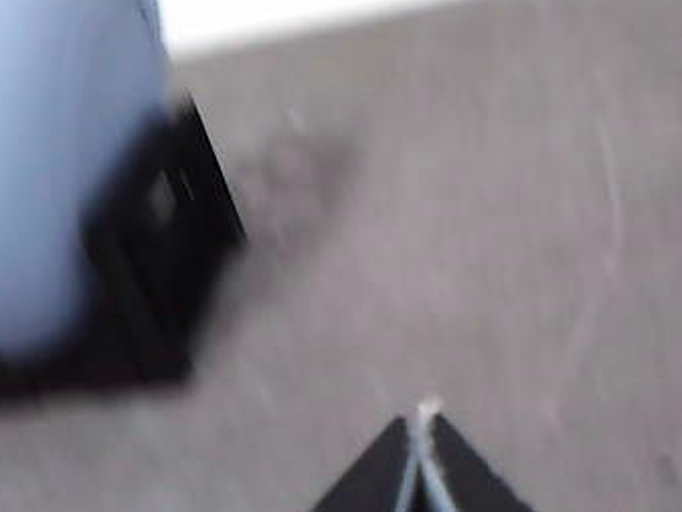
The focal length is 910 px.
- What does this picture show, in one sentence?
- It shows a blurry greyish-brown surface with a pale blue and black object on the left and dark gripper tips at the bottom.
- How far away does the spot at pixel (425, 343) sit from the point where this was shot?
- That's 14.7 inches.
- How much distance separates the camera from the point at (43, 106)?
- Looks like 12.9 inches.
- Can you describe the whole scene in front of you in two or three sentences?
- The view is a blurry close-up of a greyish-brown surface with faint streaks and a bright white area along the top. On the left is a pale blue object with a black, angular part against it. Dark gripper tips with a light-coloured point where they meet show at the bottom edge.
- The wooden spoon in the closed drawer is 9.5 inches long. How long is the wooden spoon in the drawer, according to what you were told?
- 9.5 inches
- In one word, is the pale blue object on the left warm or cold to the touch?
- Unknown
